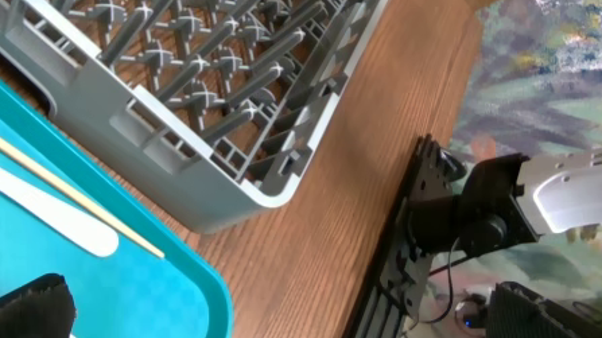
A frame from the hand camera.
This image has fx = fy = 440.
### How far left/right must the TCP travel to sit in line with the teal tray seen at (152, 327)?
From here, 9.9 centimeters left.

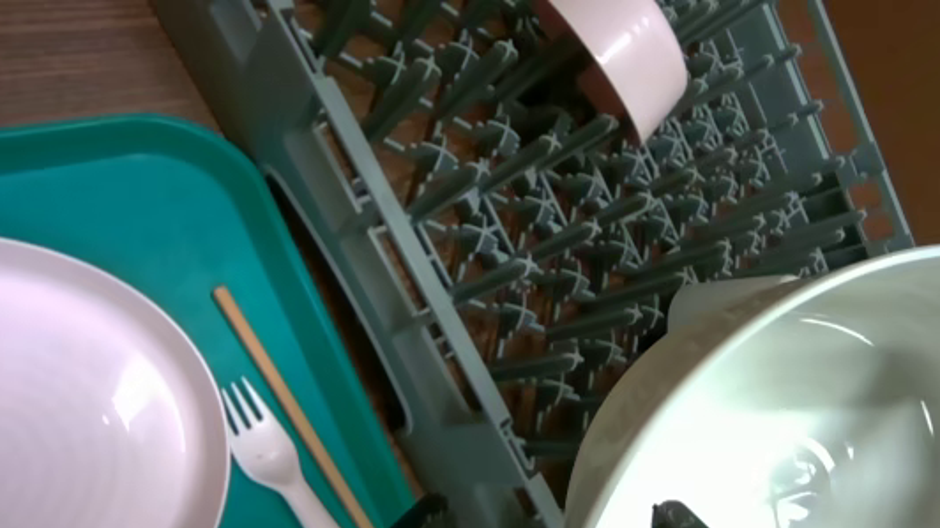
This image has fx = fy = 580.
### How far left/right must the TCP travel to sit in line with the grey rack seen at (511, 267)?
From here, 2.2 centimeters left.

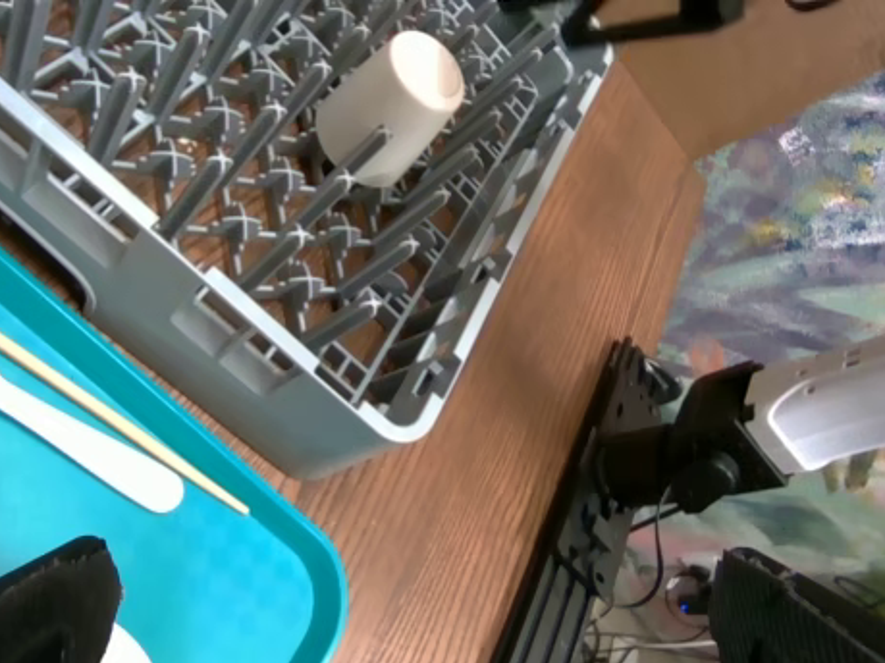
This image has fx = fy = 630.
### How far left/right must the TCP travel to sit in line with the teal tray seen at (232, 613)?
From here, 9.9 centimeters left.

